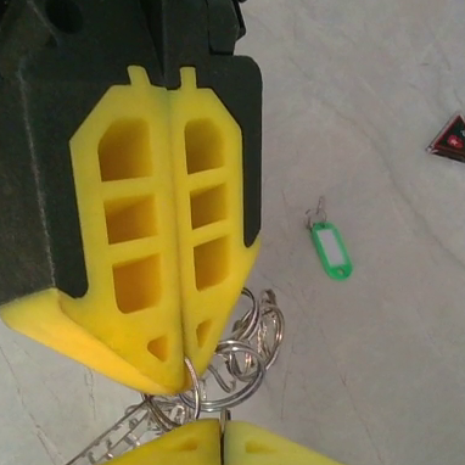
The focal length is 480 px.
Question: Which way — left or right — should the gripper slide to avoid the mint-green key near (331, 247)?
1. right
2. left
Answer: 2. left

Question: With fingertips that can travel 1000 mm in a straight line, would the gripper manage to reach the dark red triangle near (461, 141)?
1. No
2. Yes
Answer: 2. Yes

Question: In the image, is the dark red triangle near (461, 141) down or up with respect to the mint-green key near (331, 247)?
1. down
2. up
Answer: 2. up

